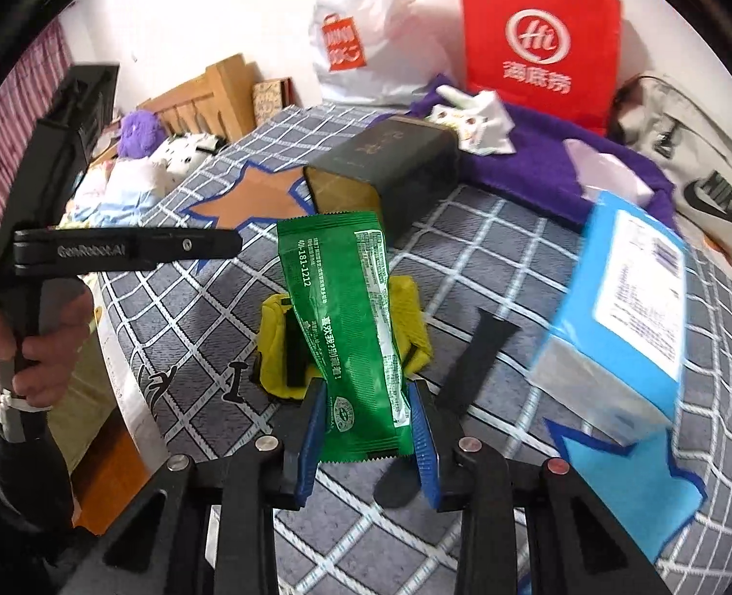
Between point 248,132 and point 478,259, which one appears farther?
point 248,132

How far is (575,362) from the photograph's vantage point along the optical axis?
0.368 ft

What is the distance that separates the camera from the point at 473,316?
0.185 meters

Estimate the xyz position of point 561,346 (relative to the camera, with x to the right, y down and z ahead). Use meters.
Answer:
(0.089, 0.022, 0.114)

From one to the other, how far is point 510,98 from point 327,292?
1.391 ft

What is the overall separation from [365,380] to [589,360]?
10.2 centimetres

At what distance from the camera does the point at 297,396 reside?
156 millimetres

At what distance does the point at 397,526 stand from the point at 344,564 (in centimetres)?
3.6

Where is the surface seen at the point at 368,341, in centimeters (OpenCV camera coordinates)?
(0.1, 1.9, 12.6)

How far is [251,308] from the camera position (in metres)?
0.213

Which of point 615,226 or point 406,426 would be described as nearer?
point 406,426

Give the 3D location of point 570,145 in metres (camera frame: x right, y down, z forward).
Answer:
(0.212, -0.163, 0.229)

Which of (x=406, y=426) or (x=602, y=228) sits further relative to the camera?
(x=602, y=228)

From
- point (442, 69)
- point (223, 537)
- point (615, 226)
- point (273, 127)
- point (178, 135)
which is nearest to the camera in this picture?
point (223, 537)

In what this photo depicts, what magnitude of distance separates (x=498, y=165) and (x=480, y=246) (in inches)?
3.33

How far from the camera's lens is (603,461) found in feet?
0.369

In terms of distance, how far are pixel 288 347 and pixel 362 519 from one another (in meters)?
0.105

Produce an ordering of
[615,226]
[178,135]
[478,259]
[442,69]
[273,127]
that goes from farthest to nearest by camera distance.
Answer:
[178,135] → [273,127] → [442,69] → [478,259] → [615,226]

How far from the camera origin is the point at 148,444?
16.1 cm

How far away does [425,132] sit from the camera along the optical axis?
8.79 inches

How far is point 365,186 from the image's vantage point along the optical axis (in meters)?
0.188

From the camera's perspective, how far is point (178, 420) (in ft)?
0.538

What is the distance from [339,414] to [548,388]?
118mm
